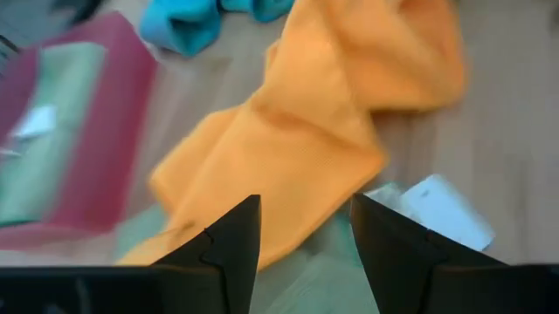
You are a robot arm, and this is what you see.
### How far left/right must the TCP travel to sit in line with the white care tag at (443, 212)?
90 millimetres to the right.

### How far left/right must the TCP travel to sit in line with the sage green towel at (71, 62)?
254 millimetres to the left.

### What distance along the pointing axis separates the jaws from the sage green towel at (71, 62)?
243 millimetres.

### Robot, how far forward along the approach axis is the white care tag at (443, 212) from your fingertips?
57 millimetres.

